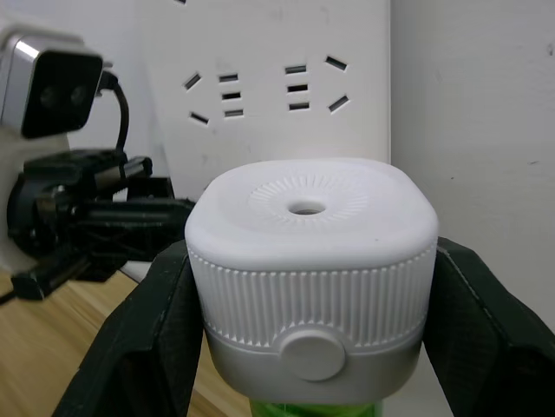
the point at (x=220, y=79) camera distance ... 12.0 cm
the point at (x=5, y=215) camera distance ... 13.0 cm
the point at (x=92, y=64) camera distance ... 13.4 cm
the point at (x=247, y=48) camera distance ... 11.3 cm
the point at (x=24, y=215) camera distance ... 12.9 cm
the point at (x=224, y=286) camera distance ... 6.7 cm
